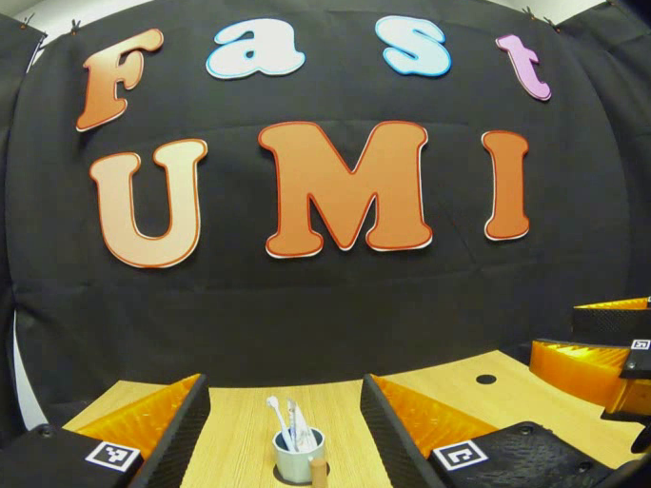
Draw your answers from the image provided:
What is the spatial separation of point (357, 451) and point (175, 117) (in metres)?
0.94

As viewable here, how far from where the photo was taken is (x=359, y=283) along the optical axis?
2.372ft

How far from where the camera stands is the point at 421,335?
776 mm

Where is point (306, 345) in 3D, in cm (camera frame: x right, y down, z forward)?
(-4.2, 29.9, 73.8)

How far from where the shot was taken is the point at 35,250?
0.55 m

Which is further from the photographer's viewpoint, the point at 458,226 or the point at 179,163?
the point at 458,226

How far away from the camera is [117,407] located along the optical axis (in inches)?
21.11

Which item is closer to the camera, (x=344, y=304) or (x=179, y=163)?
(x=179, y=163)

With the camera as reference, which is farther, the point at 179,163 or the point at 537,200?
the point at 537,200

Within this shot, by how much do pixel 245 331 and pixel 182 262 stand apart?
25.1 cm

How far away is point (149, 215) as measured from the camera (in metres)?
0.63

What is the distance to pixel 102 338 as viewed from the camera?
650 millimetres

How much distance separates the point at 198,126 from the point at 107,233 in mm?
386

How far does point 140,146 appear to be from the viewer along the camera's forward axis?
60.3cm

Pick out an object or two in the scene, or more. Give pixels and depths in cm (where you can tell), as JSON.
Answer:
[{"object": "cup", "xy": [297, 457], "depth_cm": 34.8}, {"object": "toothbrush", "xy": [274, 404]}]

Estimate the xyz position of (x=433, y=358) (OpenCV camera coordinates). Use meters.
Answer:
(0.331, 0.380, 0.800)

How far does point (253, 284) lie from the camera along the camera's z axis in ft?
2.26

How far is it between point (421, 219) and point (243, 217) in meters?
0.42
